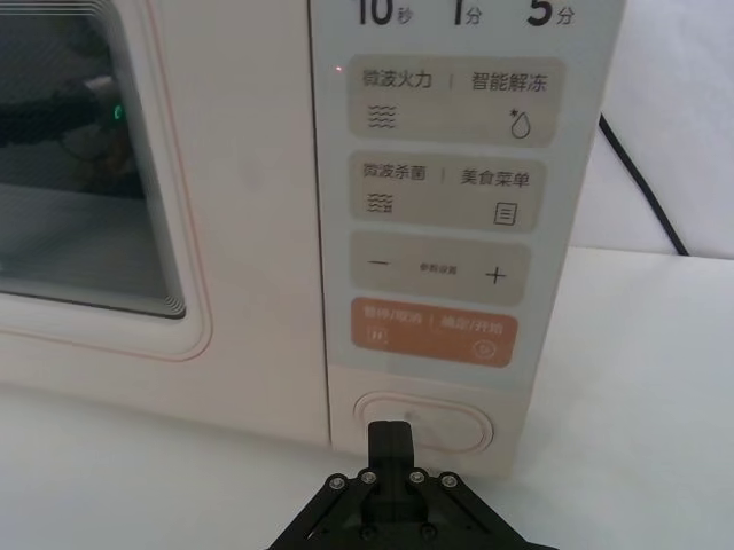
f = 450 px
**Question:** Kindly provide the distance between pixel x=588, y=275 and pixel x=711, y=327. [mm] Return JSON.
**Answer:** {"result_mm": 94}

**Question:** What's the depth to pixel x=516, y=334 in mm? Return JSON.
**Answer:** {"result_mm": 155}

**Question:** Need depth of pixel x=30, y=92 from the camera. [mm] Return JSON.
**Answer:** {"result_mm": 159}

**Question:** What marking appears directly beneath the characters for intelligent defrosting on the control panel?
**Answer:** A water-drop symbol with a small star-like mark beside it appears beneath those characters.

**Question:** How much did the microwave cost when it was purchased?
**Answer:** The purchase price of the microwave cannot be determined from the photo.

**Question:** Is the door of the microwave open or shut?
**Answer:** It is shut.

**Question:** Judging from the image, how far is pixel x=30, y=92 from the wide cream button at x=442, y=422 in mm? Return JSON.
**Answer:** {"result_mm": 196}

